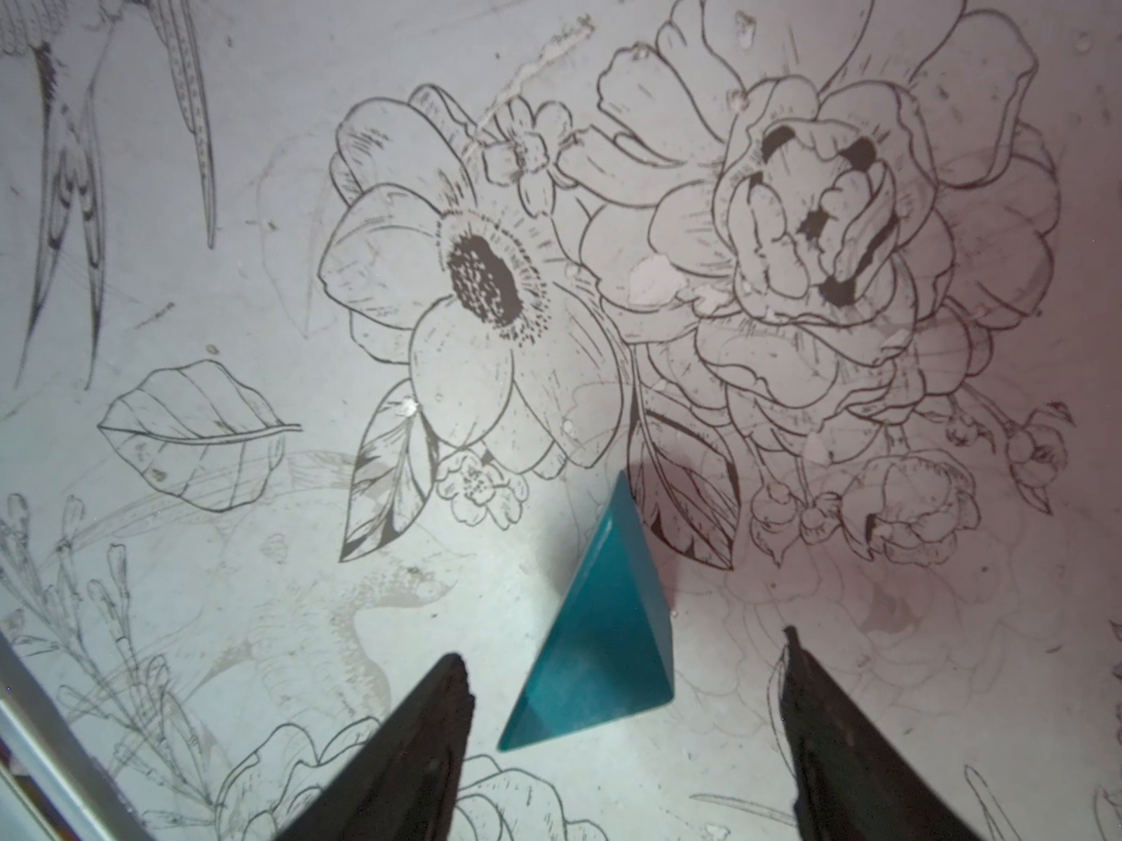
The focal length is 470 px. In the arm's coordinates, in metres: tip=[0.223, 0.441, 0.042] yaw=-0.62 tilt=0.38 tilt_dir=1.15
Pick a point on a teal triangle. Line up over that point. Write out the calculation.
Teal triangle: at (604, 641)
Spot straight below the gripper: (627, 678)
Gap right in the image ≈ -0.005 m
Gap up in the image ≈ 0.007 m
Image right, in the arm's axes = (cos(yaw), sin(yaw)) = (cos(-0.62), sin(-0.62)) = (0.814, -0.581)
Image up, in the arm's axes = (-sin(yaw), cos(yaw)) = (0.581, 0.814)
Move = gap right × image right + gap up × image up = -0.005 × (0.814, -0.581) + 0.007 × (0.581, 0.814) = (0.000, 0.009) m
Goal = tip + move = (0.223, 0.441) + (0.000, 0.009) = (0.223, 0.450) m
Length of the move = √(0.000² + 0.009²) = 0.009 m
Lined up to begin with (within 0.02 m)? 0.009 < 0.02, so yes
